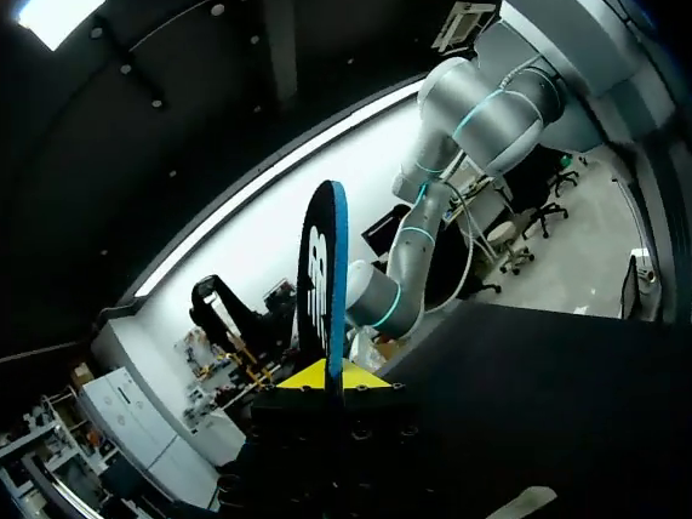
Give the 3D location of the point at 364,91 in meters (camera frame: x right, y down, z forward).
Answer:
(0.273, -2.352, 3.031)

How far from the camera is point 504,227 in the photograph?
2.15 metres

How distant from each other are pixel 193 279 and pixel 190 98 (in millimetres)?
2251

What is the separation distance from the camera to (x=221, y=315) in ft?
8.93

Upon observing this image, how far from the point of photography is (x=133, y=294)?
234.7 cm

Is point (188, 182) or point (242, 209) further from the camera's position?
point (242, 209)

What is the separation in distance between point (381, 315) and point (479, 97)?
37.9 cm

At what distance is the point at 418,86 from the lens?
3119mm

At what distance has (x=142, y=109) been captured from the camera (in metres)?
1.39

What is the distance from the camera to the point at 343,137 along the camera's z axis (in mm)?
3354

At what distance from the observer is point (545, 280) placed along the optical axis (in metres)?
1.62

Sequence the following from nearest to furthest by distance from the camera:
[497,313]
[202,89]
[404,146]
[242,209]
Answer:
[497,313]
[202,89]
[242,209]
[404,146]

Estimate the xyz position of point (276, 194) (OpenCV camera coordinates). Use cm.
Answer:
(-89.6, -84.8, 318.3)

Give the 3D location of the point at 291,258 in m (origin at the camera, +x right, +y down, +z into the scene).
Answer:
(-0.669, -0.008, 3.099)

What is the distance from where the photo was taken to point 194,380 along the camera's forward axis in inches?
110.19

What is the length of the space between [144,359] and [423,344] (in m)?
3.49

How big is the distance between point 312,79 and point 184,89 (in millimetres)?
1806

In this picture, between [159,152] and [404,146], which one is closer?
[159,152]

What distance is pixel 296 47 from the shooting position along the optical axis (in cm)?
209.0

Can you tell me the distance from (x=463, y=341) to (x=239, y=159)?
3.04m

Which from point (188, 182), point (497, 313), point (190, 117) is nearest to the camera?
point (497, 313)

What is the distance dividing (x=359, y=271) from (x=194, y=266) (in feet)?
10.70

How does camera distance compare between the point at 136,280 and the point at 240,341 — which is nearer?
the point at 240,341
